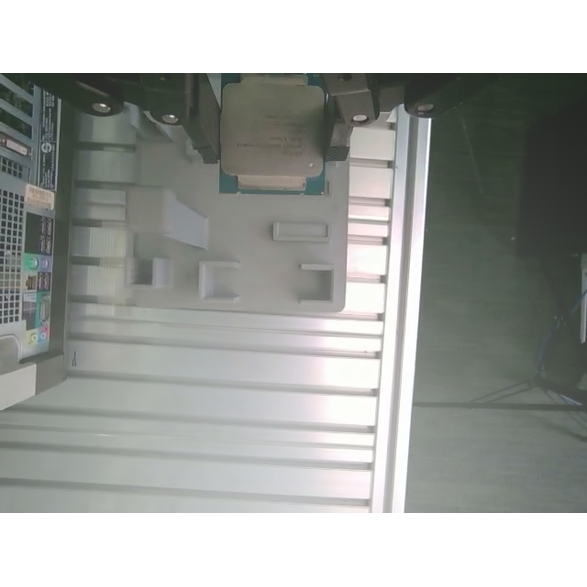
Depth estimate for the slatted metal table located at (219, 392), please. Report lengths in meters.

0.38m

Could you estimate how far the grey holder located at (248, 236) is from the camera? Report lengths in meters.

0.37m

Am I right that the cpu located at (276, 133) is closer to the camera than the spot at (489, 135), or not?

yep

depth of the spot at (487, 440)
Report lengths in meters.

1.26m

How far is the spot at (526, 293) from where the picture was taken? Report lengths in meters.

1.24m

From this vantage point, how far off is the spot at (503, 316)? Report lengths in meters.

1.24m

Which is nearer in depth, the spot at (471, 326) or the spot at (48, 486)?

the spot at (48, 486)

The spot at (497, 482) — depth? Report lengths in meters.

1.27m

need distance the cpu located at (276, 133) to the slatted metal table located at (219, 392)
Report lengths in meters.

0.30m

